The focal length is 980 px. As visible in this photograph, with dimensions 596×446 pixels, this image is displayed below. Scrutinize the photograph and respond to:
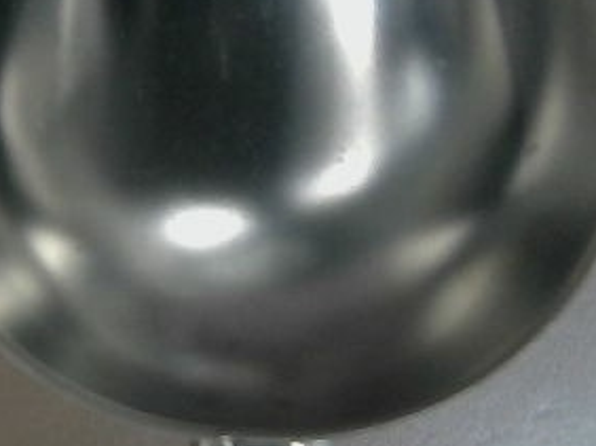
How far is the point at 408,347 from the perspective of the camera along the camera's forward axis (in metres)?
0.122

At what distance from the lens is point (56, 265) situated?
116mm

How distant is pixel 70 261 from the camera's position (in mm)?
116

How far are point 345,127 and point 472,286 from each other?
0.084 ft

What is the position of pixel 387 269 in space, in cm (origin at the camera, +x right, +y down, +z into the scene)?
(1.1, 0.6, 12.2)

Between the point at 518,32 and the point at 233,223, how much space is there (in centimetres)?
4.5

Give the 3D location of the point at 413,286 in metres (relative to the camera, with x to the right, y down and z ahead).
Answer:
(0.014, 0.008, 0.123)

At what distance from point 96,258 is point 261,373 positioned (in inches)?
0.95

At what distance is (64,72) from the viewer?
11.4cm

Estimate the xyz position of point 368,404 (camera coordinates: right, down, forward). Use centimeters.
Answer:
(0.8, 2.2, 12.0)

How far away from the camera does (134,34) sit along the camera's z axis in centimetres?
11.4

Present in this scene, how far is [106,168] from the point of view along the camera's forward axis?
0.115 m

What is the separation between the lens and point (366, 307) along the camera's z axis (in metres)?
0.121

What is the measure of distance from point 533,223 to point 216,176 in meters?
0.041

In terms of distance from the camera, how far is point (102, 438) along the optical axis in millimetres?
329

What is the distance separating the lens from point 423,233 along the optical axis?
0.405ft

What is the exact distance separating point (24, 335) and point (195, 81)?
0.037m

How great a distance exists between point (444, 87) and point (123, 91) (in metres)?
0.040
